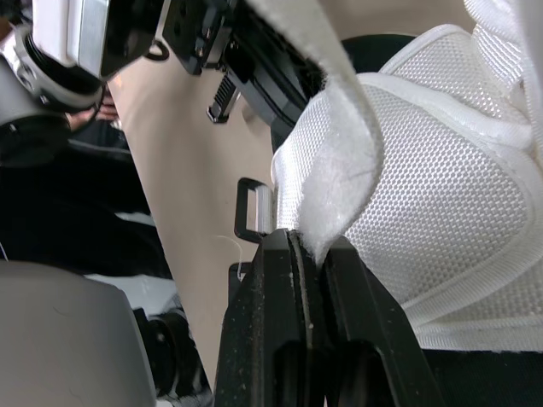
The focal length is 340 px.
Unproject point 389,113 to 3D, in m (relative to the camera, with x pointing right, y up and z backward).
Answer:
(0.045, 0.034, -0.126)

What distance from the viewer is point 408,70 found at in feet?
0.412

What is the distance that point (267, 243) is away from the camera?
0.248 ft

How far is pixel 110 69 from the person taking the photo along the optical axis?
138mm

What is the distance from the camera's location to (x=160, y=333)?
0.326 metres

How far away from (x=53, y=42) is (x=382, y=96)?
13.1 centimetres

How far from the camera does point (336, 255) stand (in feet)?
0.233

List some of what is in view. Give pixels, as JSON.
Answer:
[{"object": "carried strap", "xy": [340, 128]}]

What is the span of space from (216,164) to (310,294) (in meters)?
0.194

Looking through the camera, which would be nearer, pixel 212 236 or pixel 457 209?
pixel 457 209

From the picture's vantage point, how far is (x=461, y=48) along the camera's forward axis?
0.378 ft

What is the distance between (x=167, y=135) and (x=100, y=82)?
6.5cm

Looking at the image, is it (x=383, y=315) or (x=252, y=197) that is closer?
(x=383, y=315)

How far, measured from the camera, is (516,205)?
9.3 cm

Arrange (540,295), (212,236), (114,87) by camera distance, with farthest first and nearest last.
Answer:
1. (114,87)
2. (212,236)
3. (540,295)

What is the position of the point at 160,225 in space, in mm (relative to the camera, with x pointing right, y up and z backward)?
(-98, -20, -292)

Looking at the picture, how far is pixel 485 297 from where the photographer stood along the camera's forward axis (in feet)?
0.312

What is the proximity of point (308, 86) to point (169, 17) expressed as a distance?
7.4cm
